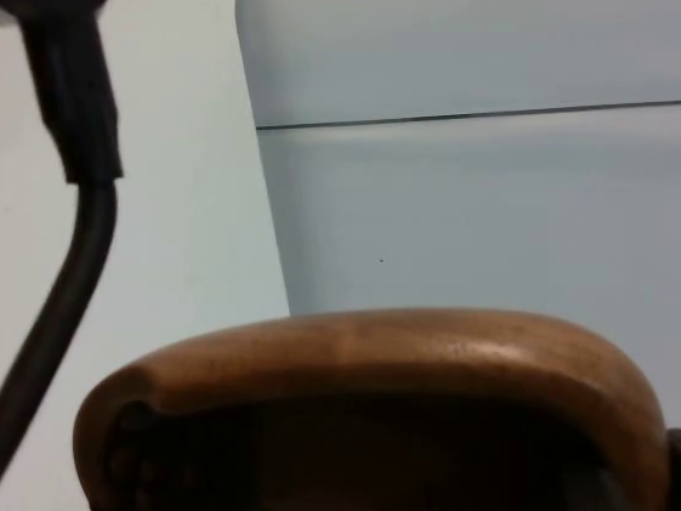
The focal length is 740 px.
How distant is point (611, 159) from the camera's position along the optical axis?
47.8 centimetres

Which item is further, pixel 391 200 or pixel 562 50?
pixel 391 200

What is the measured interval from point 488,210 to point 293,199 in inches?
6.58

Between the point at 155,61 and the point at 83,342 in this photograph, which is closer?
the point at 83,342

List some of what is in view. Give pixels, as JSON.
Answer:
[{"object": "cup", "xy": [431, 351]}]

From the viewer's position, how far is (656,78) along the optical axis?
0.451 m

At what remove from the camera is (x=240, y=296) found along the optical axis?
0.560m

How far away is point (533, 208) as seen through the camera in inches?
20.23

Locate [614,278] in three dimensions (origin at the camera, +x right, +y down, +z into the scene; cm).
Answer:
(18.5, 1.6, 50.5)

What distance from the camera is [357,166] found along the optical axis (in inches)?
22.50

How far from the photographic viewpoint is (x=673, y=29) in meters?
0.438

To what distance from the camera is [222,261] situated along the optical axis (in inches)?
21.24

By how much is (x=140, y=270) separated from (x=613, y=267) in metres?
0.312

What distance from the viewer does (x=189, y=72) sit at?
19.81 inches

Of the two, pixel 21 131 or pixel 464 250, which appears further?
pixel 464 250

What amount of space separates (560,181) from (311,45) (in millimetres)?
206

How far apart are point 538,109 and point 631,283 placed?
0.433 ft

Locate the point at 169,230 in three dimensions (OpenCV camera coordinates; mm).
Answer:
(-113, -17, 488)
